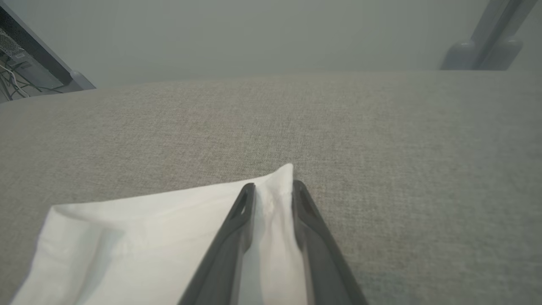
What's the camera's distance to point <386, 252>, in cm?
~9.5 centimetres
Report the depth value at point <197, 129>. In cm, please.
~16.8 centimetres
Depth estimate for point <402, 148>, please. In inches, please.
~5.1 inches
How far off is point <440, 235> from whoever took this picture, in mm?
~97 millimetres
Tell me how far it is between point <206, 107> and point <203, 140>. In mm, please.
~43 millimetres
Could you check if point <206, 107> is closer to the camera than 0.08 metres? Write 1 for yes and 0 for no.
0
